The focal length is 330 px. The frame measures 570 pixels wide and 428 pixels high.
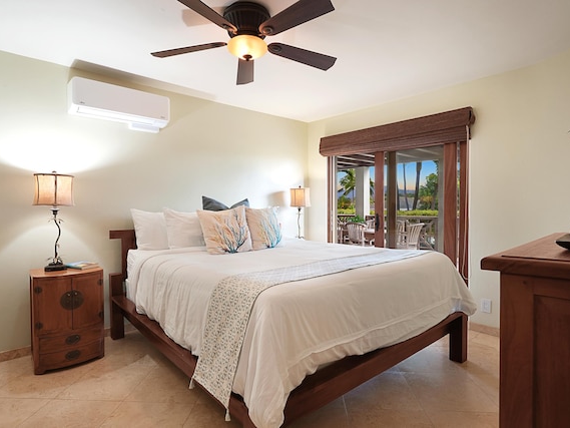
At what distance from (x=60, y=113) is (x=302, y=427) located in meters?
3.05

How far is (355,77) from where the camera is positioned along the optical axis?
3.15m

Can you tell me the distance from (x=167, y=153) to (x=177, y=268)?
5.65 feet

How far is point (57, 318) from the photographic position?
2387 mm

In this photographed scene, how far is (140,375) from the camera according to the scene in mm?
2342

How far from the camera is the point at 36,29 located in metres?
2.25

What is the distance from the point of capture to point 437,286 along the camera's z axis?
7.64 feet

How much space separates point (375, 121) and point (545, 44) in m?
1.75

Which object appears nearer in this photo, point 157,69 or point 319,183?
point 157,69

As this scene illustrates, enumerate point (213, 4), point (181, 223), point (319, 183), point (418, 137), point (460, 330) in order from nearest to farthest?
point (213, 4)
point (460, 330)
point (181, 223)
point (418, 137)
point (319, 183)

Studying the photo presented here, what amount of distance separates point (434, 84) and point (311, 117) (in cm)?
172

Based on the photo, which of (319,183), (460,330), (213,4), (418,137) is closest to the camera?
(213,4)

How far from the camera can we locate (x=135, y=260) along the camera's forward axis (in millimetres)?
2746

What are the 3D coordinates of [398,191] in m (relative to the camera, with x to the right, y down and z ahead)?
(1.36, -0.27, 3.97)

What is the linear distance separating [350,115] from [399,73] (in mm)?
1277

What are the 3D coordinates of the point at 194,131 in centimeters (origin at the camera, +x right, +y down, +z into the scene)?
(-102, -92, 367)

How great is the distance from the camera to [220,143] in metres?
3.91

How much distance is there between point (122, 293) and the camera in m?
3.04

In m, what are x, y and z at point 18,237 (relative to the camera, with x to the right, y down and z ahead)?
(-2.17, 0.19, 2.63)

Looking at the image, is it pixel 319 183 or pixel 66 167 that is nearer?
pixel 66 167

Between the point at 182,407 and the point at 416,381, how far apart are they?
5.11ft

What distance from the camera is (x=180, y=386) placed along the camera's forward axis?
2197mm

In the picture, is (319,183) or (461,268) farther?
(319,183)
